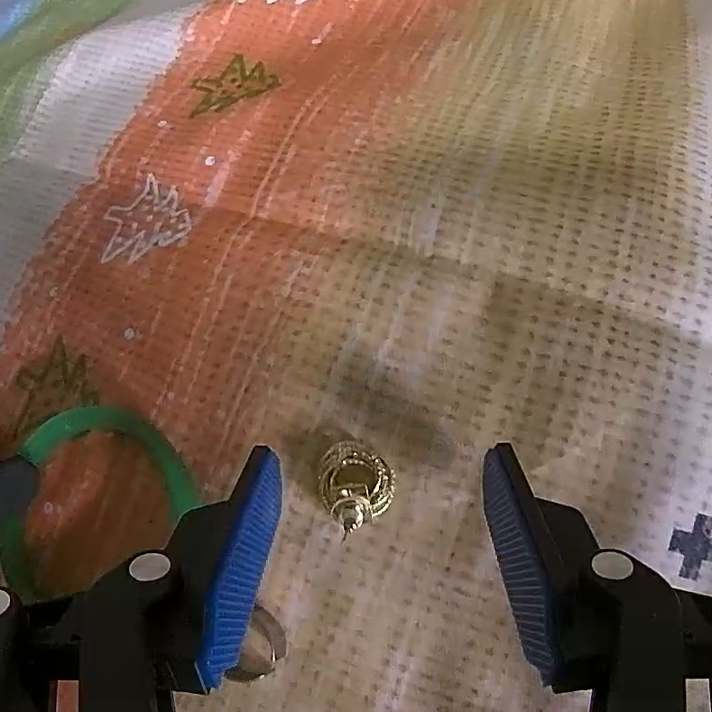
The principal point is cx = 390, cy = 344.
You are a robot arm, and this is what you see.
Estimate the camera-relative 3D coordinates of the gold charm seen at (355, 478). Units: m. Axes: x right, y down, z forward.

(-0.009, 0.036, 0.133)

